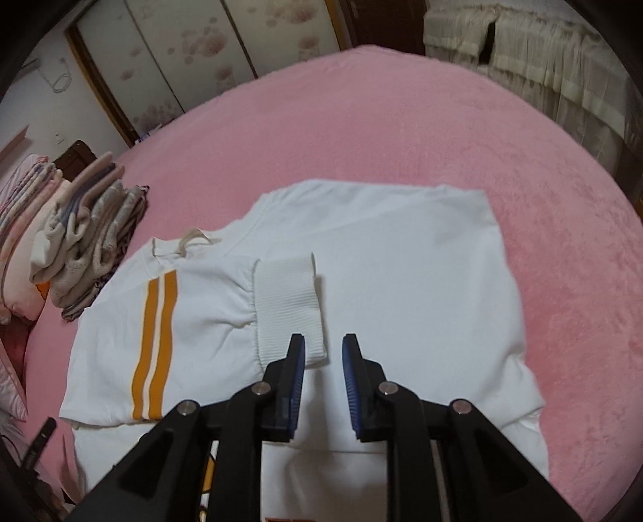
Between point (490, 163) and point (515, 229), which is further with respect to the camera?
point (490, 163)

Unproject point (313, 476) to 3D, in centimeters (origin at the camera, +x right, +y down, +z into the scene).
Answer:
(-0.6, 11.5, 10.6)

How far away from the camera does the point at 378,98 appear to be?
0.338 m

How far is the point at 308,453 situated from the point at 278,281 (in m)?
0.114

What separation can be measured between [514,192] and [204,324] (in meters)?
0.298

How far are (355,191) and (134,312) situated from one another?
0.267 m

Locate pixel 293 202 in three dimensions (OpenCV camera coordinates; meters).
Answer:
(-0.028, -0.070, 0.225)

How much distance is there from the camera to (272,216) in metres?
0.227

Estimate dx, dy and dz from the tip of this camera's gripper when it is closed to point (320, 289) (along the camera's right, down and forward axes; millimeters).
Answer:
(-2, -27, 41)

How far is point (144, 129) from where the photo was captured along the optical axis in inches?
61.51

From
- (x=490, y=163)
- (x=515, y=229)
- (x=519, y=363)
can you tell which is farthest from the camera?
(x=490, y=163)

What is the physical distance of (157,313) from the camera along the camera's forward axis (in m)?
0.194

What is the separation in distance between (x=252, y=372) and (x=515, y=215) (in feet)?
0.784

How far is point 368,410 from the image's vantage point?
0.071 m

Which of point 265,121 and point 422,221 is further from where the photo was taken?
point 265,121

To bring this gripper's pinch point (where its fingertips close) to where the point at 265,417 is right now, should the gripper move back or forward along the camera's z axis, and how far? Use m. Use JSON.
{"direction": "back", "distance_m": 0.062}

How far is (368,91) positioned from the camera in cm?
37.2

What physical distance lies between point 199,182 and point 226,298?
10.51 inches

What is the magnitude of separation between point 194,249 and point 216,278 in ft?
0.241

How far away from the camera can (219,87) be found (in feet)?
4.718

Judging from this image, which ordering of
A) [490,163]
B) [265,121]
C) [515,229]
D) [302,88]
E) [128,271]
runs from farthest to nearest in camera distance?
[302,88]
[265,121]
[128,271]
[490,163]
[515,229]

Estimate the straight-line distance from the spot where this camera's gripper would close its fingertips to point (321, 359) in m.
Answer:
0.019

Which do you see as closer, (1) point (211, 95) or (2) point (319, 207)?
(2) point (319, 207)

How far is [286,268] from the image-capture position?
0.563 feet

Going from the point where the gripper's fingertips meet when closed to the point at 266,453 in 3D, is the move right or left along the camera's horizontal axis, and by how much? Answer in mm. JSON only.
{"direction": "left", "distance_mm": 36}

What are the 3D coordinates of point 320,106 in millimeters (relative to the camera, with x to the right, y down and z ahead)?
(-5, -320, 381)

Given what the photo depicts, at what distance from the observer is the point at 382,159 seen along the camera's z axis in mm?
235
